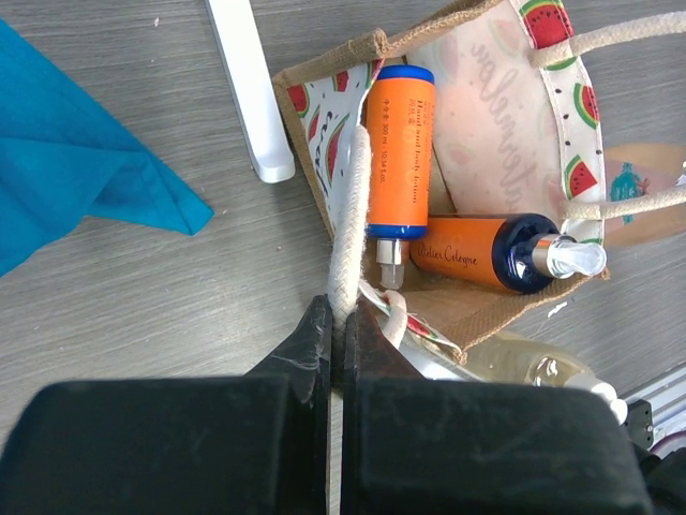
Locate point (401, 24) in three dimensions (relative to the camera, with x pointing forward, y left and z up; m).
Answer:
(0.377, -0.052, 0.213)

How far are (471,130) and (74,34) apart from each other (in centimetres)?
30.4

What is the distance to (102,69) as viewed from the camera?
0.982ft

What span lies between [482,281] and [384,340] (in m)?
0.23

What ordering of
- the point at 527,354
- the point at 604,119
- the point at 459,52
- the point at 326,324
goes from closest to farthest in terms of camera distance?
the point at 326,324, the point at 527,354, the point at 459,52, the point at 604,119

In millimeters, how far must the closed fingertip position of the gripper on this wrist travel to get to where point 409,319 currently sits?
124

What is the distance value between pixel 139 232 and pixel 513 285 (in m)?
0.28

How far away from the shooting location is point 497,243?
11.29 inches

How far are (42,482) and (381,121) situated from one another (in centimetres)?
33.1

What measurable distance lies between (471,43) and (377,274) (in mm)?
196

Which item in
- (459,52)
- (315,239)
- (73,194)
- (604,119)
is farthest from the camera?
(604,119)

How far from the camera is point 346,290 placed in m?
0.12

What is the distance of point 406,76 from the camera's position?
1.072ft

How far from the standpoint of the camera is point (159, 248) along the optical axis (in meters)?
0.33

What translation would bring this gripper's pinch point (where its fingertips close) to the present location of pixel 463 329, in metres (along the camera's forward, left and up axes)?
(0.120, -0.079, -0.028)

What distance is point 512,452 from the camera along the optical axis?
3.1cm

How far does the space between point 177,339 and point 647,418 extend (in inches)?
23.52

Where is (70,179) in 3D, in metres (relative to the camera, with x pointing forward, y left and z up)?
(0.272, 0.179, 0.052)

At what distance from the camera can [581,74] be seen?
26.4 centimetres

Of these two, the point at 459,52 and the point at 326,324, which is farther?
the point at 459,52

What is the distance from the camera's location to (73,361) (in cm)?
31.4

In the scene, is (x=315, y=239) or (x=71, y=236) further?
(x=315, y=239)

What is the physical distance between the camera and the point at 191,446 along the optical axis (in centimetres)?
3.1

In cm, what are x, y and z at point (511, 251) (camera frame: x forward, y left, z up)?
(28.0, -11.3, 0.5)

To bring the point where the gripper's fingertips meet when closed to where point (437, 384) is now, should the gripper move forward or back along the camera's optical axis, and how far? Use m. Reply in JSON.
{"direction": "back", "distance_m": 0.115}

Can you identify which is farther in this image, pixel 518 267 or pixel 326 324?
pixel 518 267

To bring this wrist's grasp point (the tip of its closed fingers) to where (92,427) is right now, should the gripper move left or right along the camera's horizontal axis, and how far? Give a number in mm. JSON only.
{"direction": "left", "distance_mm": 17}
